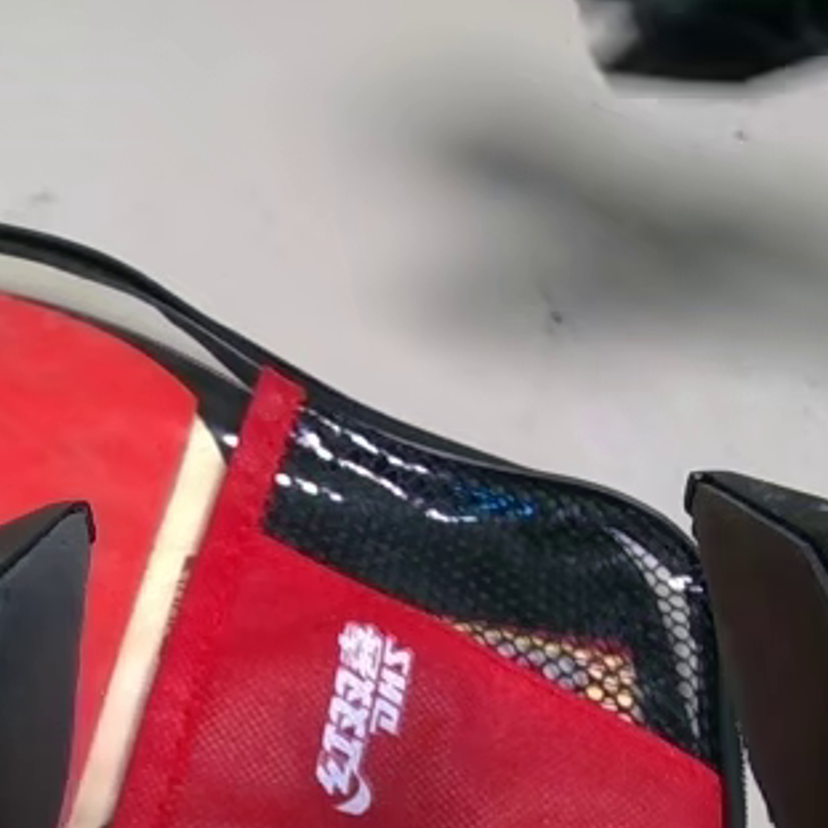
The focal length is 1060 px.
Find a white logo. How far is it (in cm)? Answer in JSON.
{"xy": [360, 701], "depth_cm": 22.0}
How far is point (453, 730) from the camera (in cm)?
21.9
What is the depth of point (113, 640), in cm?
22.4
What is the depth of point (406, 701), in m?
0.221
